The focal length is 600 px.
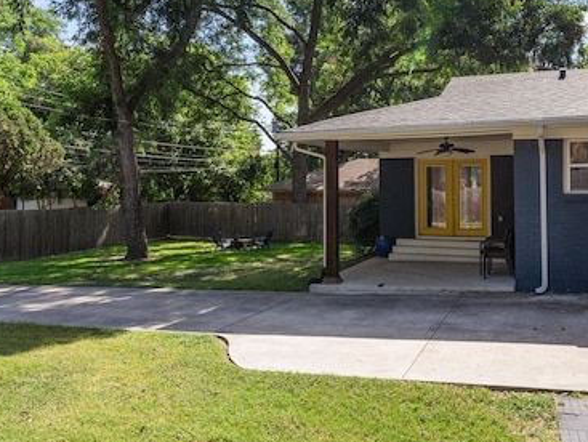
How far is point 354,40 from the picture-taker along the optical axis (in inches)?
793

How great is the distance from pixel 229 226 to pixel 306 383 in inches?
752

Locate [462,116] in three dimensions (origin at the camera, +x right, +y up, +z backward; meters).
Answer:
(2.70, 1.68, -9.27)

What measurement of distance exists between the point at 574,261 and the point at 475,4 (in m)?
12.2

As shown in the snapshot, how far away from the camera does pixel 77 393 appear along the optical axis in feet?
17.9

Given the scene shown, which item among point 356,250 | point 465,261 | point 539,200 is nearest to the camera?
point 539,200

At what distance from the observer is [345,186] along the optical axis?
2644 centimetres

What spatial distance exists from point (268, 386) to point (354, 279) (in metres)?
5.94

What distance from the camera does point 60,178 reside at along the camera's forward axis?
24.9 m

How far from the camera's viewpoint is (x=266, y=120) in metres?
30.4

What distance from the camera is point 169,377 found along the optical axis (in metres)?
5.79

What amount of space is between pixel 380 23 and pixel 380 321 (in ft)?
43.4

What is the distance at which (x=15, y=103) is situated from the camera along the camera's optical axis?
20.7m

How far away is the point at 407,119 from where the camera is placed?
9835 millimetres

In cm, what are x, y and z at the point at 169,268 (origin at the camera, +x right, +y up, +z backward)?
(-292, -110, -1478)

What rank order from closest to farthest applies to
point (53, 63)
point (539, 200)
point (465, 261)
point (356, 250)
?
point (539, 200) → point (465, 261) → point (356, 250) → point (53, 63)

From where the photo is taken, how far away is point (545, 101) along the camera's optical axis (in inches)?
372

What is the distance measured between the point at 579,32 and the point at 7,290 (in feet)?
64.7

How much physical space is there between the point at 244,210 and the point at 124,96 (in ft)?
26.0

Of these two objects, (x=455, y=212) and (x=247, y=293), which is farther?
(x=455, y=212)

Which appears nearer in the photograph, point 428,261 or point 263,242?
point 428,261

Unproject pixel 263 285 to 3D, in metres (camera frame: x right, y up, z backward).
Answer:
(-0.53, -1.18, -11.29)

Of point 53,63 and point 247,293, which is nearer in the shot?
point 247,293
